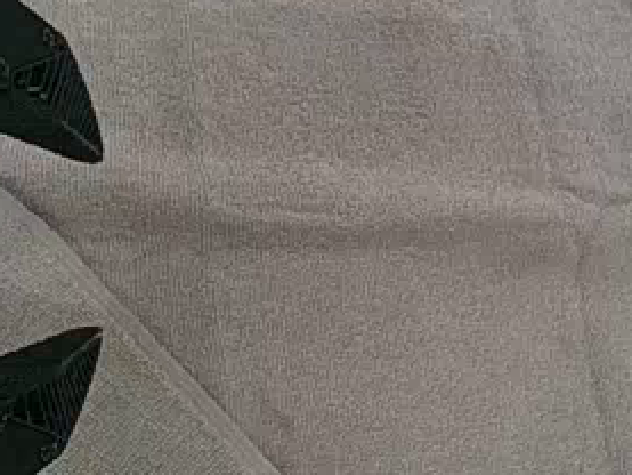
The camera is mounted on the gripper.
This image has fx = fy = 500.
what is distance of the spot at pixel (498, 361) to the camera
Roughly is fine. 26cm
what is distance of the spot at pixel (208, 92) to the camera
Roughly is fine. 23cm
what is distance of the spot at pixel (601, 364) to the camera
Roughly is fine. 27cm
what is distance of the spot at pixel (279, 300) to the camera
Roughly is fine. 23cm
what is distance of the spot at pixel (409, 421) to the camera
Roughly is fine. 24cm
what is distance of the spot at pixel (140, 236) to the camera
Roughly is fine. 21cm
